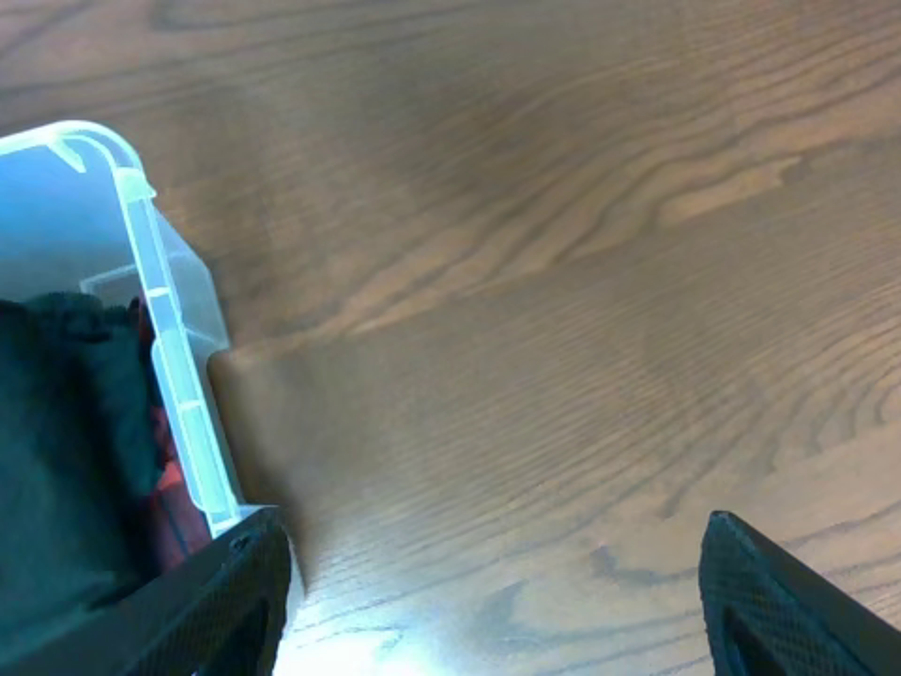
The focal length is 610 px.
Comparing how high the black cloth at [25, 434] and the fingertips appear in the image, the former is higher.
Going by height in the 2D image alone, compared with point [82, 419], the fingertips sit lower.
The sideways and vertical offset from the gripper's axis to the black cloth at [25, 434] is 8 inches left and 3 inches down.
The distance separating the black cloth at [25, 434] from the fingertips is 10 inches.
